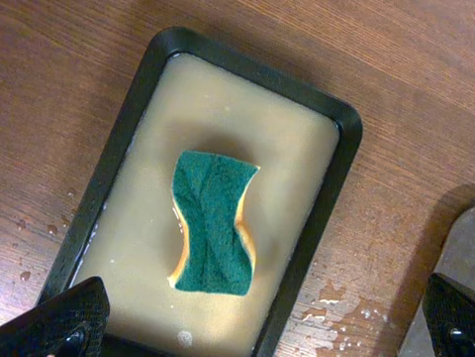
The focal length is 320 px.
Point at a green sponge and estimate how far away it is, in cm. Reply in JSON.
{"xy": [213, 223], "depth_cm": 26.7}
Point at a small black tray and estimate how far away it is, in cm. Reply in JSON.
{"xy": [346, 130], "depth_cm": 29.4}
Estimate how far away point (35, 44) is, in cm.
28.0
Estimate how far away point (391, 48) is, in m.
0.325
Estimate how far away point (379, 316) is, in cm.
32.1
